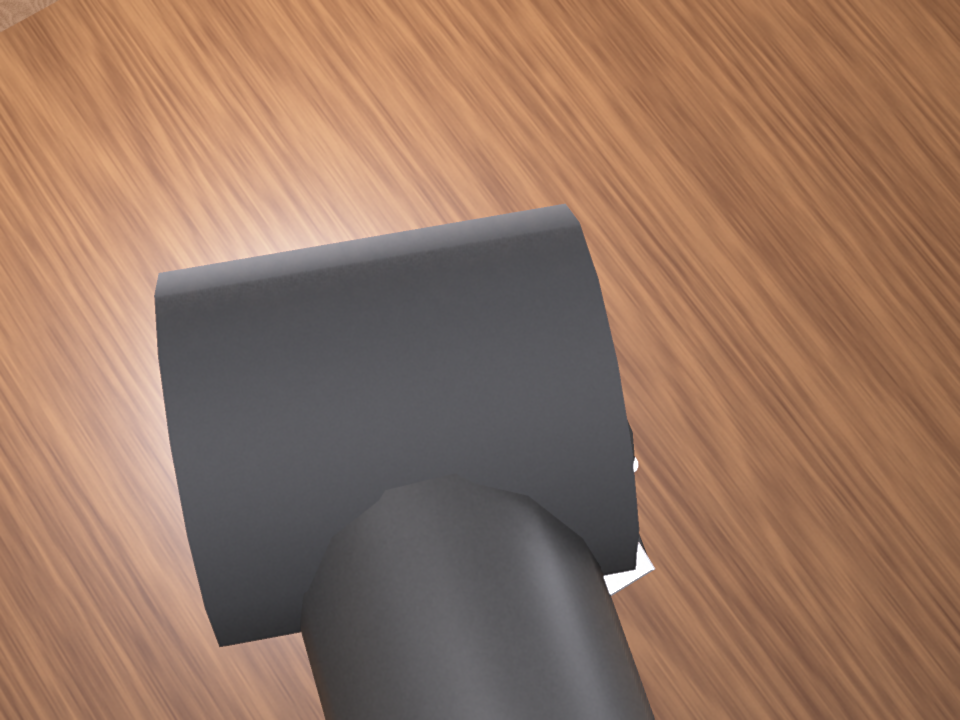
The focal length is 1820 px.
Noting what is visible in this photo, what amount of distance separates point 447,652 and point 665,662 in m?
0.581

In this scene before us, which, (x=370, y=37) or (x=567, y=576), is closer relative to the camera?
(x=567, y=576)

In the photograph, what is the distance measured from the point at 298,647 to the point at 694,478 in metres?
0.200

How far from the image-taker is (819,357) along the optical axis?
2.874 ft

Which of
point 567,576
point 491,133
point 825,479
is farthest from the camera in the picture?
point 491,133

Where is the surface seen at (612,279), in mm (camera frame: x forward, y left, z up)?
(891, -65, 39)

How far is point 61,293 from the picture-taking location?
88.8 centimetres

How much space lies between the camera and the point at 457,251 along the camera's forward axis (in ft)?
0.918

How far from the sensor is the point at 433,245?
28.2 centimetres

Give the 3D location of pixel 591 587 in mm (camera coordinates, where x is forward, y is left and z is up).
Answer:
(270, -17, -34)

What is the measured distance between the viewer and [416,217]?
0.903m

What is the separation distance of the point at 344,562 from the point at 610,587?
20.2cm

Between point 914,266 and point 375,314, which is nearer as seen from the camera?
point 375,314

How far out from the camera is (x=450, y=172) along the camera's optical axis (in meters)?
0.912

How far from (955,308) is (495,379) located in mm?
660

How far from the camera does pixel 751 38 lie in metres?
0.940

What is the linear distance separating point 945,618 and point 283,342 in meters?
0.622

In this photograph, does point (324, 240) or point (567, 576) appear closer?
point (567, 576)

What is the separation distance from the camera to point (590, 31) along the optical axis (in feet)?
3.090

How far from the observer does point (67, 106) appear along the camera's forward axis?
3.037 ft

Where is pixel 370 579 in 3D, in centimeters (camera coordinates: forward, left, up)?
(26.4, 1.6, -3.2)

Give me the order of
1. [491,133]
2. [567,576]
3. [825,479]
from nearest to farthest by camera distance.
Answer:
[567,576], [825,479], [491,133]
